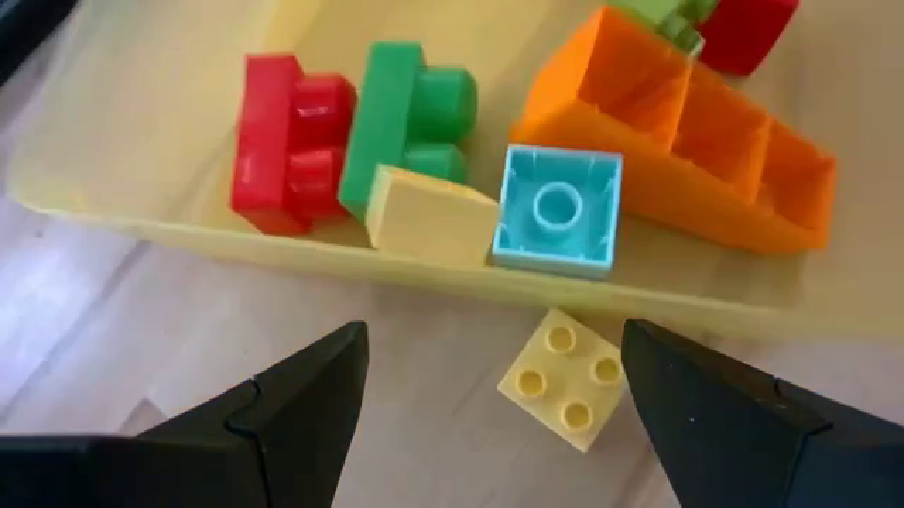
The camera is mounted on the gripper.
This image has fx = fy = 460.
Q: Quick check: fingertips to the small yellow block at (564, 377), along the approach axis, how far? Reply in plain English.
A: Along where the gripper points, the separation between its tips and the small yellow block at (564, 377) is 21 mm.
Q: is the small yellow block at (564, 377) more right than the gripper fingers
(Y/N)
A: Y
